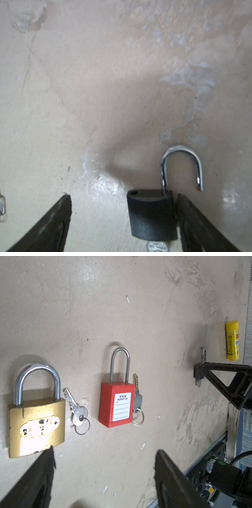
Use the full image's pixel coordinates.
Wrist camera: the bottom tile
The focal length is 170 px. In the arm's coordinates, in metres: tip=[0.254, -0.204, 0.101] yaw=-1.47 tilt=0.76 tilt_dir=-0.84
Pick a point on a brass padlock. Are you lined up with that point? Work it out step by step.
Brass padlock: at (35, 424)
Where the gripper would land if lowered straight down: (53, 421)
Offset right in the image ≈ -0.015 m
Offset up in the image ≈ 0.002 m
Image right, in the arm's axes = (cos(yaw), sin(yaw)) = (cos(-1.47), sin(-1.47)) = (0.101, -0.995)
Image up, in the arm's axes = (-sin(yaw), cos(yaw)) = (0.995, 0.101)
Move = offset right · image right + offset up · image up = -0.015 · (0.101, -0.995) + 0.002 · (0.995, 0.101) = (0.000, 0.015) m
New position = tip + move = (0.254, -0.204) + (0.000, 0.015) = (0.254, -0.189) m
Distance to move = √(0.000² + 0.015²) = 0.015 m
Lined up (within 0.02 m)? 0.015 < 0.02, so yes
